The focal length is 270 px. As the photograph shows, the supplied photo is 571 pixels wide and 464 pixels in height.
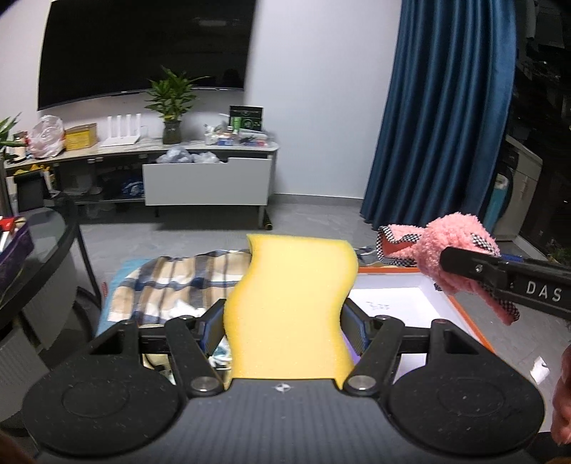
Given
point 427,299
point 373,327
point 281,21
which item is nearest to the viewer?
point 373,327

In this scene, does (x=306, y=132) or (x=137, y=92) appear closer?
(x=137, y=92)

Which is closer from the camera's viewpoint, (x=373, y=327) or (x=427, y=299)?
(x=373, y=327)

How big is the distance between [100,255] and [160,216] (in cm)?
47.1

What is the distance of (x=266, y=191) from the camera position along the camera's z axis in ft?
4.137

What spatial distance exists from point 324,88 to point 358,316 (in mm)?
1688

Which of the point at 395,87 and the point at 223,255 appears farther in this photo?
the point at 395,87

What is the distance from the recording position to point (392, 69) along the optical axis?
1.413 metres

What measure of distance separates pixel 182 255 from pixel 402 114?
4.648 feet

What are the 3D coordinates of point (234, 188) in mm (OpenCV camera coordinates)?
(-232, -257, 1218)

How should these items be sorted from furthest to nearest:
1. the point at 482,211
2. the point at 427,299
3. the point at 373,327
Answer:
the point at 482,211 > the point at 427,299 > the point at 373,327

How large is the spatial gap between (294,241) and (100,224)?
1.574 meters

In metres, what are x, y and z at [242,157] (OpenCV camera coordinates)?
(-0.198, -0.417, 1.238)

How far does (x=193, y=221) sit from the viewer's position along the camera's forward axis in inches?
57.62

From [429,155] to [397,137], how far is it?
0.321 meters

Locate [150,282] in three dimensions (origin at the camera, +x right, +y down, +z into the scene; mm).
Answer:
(-234, 69, 423)

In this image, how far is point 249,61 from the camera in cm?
129.1

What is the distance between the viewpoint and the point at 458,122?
35.00 inches

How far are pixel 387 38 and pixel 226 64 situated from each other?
108.4 centimetres

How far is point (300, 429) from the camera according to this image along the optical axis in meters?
0.045

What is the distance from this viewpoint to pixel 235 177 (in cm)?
119.1

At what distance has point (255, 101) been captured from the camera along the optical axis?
1.436 m

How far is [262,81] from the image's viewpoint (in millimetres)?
1375
